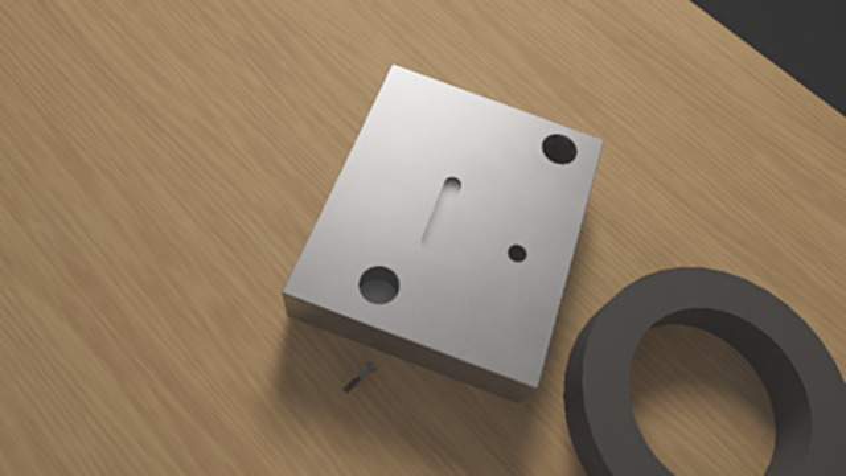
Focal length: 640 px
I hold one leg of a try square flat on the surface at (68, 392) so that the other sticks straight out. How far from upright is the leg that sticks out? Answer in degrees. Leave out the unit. 0
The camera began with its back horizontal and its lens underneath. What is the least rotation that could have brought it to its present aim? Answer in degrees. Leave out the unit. 26
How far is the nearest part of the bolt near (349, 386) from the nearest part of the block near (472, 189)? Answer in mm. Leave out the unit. 6
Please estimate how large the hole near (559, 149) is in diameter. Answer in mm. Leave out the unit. 17
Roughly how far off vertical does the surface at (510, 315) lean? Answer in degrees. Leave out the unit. 90
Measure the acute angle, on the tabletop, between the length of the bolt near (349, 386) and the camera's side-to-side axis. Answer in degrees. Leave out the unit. 46
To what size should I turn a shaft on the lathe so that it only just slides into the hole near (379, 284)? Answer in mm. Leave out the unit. 17
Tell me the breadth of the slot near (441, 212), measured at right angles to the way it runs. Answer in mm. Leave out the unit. 8
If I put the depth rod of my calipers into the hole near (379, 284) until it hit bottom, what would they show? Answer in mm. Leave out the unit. 15
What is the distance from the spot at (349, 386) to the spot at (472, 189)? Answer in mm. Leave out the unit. 98
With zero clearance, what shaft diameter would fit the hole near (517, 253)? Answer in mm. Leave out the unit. 9
